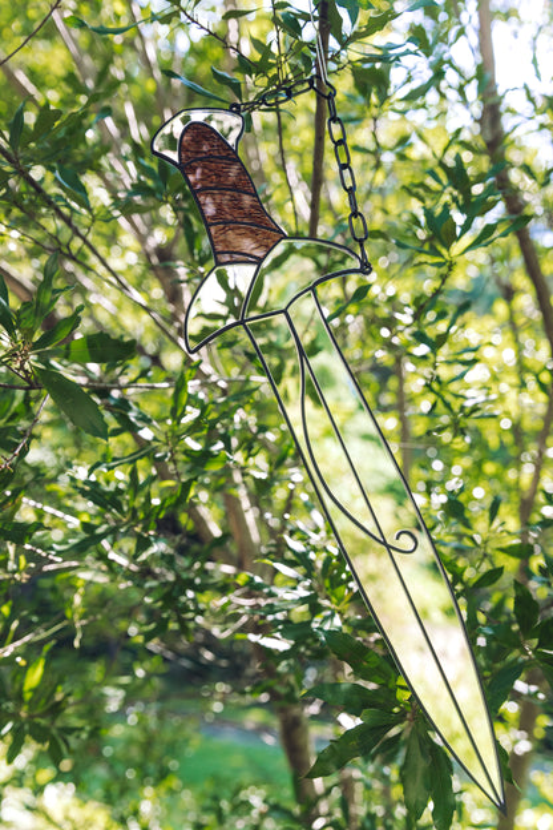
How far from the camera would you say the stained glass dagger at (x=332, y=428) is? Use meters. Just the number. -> 0.396
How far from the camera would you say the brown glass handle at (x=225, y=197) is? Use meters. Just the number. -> 0.422
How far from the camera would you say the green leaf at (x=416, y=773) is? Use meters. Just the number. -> 0.467
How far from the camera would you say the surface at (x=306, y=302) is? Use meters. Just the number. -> 0.419
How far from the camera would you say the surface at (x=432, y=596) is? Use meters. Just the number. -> 0.383
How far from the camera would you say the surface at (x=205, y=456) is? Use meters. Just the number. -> 0.587
